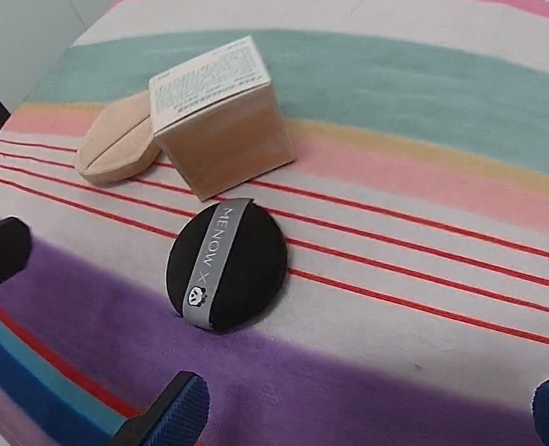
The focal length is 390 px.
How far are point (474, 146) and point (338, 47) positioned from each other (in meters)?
0.11

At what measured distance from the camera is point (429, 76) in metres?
0.20

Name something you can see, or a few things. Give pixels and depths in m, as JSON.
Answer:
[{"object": "black puff", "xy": [232, 268], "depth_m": 0.152}, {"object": "box", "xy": [220, 119], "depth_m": 0.155}, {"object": "beige puff", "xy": [118, 151], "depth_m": 0.209}]

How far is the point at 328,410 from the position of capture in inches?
5.05

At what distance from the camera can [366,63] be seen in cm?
21.8

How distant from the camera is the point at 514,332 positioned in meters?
0.12

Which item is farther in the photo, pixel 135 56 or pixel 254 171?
pixel 135 56

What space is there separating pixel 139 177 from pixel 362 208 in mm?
127

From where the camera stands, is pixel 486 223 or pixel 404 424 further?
pixel 486 223

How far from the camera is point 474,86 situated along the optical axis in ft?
0.62

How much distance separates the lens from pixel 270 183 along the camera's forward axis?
187 mm

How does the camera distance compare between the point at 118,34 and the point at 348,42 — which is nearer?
the point at 348,42

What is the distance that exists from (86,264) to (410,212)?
16.6cm

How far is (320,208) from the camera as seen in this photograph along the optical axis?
0.17 m

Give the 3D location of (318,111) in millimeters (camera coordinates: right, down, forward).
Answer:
(22, -60, 205)

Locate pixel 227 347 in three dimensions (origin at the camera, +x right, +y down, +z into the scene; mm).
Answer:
(-20, 49, 151)

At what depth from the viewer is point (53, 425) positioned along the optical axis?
0.507ft

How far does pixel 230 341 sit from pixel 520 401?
0.11 metres
